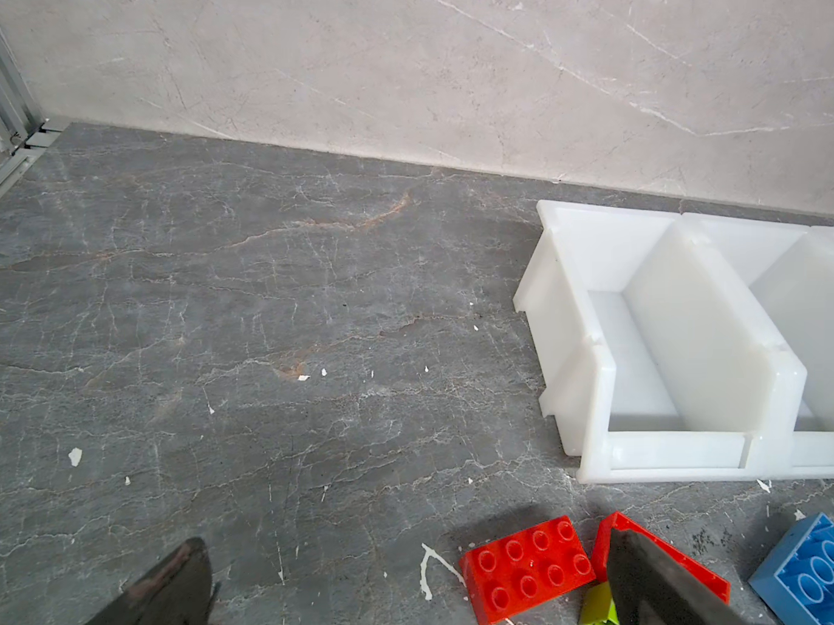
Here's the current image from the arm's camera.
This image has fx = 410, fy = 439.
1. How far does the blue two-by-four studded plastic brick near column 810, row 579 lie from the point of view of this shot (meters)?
0.229 meters
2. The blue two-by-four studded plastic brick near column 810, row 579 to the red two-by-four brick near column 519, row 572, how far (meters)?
0.170 meters
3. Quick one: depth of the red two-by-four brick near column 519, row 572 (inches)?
8.2 inches
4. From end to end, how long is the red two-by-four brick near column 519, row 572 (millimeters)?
66 millimeters
